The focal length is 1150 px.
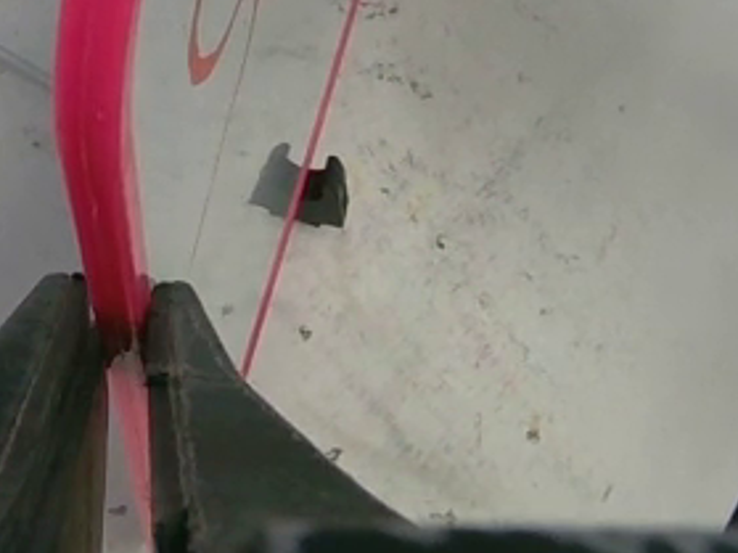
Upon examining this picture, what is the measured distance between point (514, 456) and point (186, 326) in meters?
0.361

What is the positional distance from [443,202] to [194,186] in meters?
0.114

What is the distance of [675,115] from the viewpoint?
0.577m

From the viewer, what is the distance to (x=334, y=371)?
0.426m

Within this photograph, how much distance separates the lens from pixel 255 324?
0.409 m

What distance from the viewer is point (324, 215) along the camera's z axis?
43.0cm

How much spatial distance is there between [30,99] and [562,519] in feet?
0.863

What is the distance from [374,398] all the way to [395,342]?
2.4 cm

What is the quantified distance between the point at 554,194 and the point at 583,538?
19.03 inches

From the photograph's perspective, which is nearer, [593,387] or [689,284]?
[593,387]

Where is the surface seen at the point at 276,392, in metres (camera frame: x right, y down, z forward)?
(-0.034, 0.040, 0.408)

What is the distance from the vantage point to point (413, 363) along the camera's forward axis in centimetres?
44.8

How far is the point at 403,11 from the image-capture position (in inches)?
19.05

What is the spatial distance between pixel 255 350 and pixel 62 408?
1.002 feet

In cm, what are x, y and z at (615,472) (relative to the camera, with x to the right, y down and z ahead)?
(9.7, 7.8, 50.0)

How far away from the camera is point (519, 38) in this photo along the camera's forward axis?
523 millimetres

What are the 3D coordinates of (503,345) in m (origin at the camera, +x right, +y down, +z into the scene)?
(0.051, 0.026, 0.477)

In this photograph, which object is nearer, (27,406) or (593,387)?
(27,406)

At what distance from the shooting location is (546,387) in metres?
0.487

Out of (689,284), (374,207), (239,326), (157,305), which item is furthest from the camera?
(689,284)

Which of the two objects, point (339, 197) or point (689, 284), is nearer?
point (339, 197)

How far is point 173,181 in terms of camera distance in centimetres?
40.2

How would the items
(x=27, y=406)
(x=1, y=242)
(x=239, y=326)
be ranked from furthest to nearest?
(x=239, y=326) > (x=1, y=242) > (x=27, y=406)
